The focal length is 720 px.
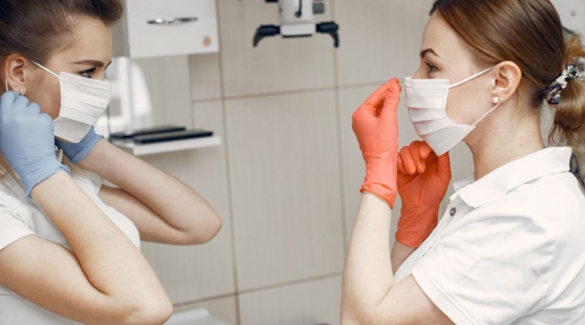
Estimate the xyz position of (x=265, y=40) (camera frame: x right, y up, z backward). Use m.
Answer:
(-0.08, 0.35, -2.09)

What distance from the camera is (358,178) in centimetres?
228

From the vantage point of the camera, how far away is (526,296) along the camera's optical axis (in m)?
1.10

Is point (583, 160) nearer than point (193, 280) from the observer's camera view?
Yes

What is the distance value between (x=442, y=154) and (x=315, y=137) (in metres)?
0.83

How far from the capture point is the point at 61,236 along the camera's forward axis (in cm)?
122

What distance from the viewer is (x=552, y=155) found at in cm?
119

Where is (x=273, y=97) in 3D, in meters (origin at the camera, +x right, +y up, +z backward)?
(-0.06, 0.19, -2.12)

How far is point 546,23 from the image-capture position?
1.22 metres

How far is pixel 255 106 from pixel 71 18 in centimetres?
92

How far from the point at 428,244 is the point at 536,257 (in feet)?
0.73

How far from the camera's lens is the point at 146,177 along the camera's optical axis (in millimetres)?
1500

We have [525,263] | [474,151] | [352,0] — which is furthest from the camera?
[352,0]

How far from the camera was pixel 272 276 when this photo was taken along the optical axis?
2189 mm

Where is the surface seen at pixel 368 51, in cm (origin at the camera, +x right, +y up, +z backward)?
(24, 34, -225)

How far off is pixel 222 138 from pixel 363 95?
1.59ft

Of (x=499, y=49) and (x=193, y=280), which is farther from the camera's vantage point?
(x=193, y=280)

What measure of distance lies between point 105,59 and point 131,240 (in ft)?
1.08

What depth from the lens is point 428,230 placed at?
1.44 metres

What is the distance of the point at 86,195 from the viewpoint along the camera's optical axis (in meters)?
1.16

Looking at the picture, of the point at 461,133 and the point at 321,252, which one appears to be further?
the point at 321,252

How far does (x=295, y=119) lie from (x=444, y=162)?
0.81 metres

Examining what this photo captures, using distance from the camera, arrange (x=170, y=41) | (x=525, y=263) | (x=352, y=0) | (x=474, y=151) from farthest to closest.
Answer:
(x=352, y=0)
(x=170, y=41)
(x=474, y=151)
(x=525, y=263)
